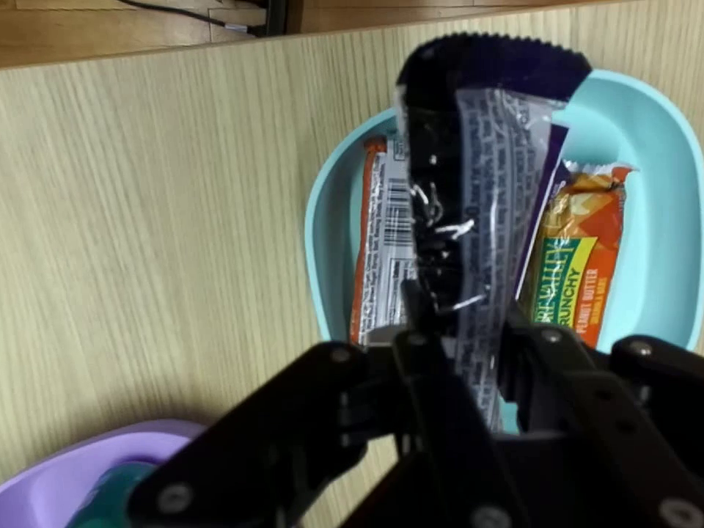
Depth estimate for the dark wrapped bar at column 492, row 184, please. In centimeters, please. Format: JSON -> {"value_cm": 13.0}
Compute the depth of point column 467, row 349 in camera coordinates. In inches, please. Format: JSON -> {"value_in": 5.7}
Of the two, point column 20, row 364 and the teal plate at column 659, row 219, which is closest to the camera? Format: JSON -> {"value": "teal plate at column 659, row 219"}
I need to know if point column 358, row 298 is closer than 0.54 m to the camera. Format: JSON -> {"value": true}
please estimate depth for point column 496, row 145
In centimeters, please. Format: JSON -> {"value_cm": 12.8}
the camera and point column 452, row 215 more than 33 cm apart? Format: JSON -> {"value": false}
